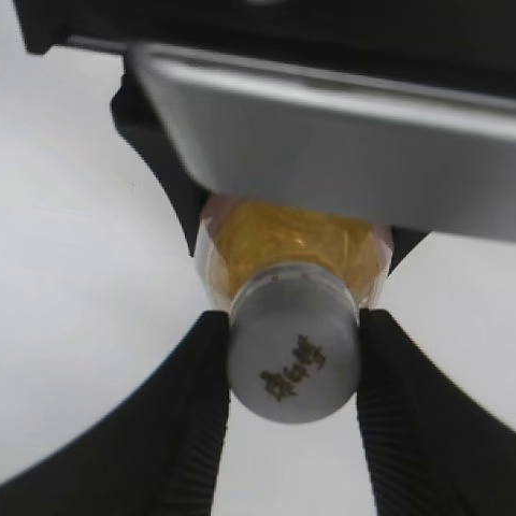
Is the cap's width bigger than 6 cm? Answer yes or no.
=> No.
